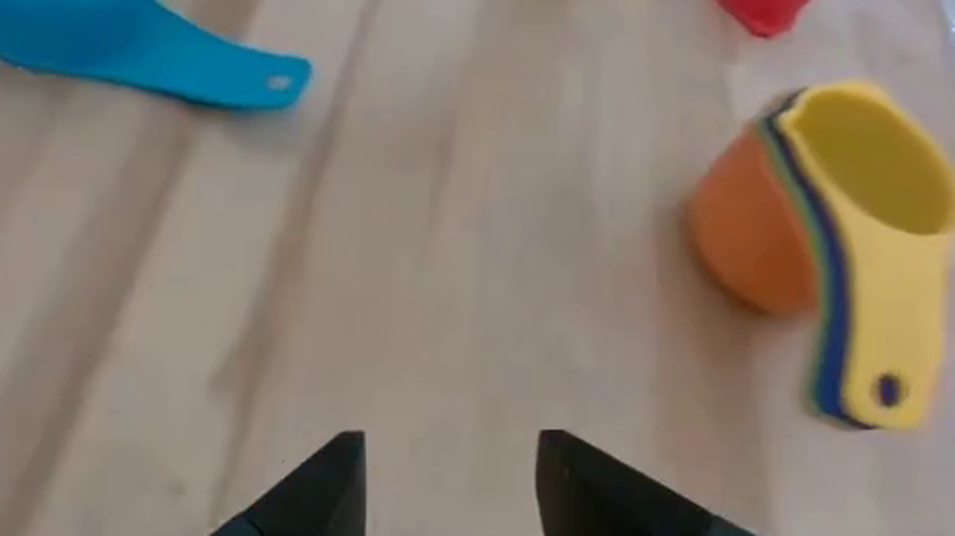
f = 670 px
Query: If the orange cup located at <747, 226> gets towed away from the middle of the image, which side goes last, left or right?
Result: left
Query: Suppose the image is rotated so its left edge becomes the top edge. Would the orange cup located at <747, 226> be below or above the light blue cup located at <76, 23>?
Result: below
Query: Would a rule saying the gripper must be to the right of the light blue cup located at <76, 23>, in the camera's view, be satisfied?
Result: yes
